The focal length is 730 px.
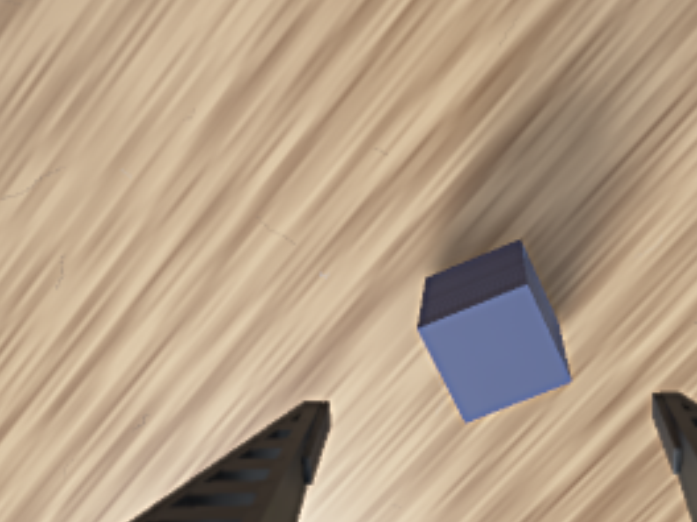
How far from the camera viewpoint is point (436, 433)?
0.283 m

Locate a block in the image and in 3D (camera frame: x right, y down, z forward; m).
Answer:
(492, 333), at (0.046, 0.022, 0.222)

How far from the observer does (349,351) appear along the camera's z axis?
27.5 cm

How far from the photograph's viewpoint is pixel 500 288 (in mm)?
220

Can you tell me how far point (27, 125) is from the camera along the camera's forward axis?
260 millimetres

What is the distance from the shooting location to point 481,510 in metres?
0.293

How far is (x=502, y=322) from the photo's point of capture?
22.0 cm
